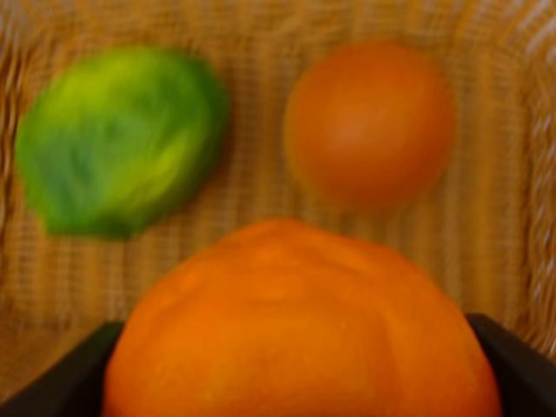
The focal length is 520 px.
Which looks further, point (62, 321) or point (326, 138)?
point (62, 321)

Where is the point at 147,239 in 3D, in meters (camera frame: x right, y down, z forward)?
(-0.059, 0.012, 0.239)

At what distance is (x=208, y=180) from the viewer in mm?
240

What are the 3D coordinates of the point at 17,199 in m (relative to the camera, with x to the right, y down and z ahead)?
(-0.119, -0.006, 0.242)

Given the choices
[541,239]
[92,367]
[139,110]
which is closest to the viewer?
[92,367]

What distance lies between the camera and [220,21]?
0.225m

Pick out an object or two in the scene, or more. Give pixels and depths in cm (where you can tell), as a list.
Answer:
- green fruit (117, 140): 17.5 cm
- red-yellow peach-like fruit (369, 122): 17.7 cm
- orange (300, 322)

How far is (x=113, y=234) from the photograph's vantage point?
19.3 centimetres

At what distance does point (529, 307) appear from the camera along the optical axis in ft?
0.739

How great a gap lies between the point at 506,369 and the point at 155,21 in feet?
0.634

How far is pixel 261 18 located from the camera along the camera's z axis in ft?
0.730

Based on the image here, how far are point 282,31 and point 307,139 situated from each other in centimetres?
6.5

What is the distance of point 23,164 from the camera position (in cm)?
18.5

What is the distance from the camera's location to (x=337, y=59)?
0.192 meters

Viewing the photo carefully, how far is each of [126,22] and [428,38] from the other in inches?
5.15

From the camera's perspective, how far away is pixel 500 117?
0.235 metres

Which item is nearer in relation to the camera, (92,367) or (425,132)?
(92,367)

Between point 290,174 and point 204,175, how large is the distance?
4.9 cm
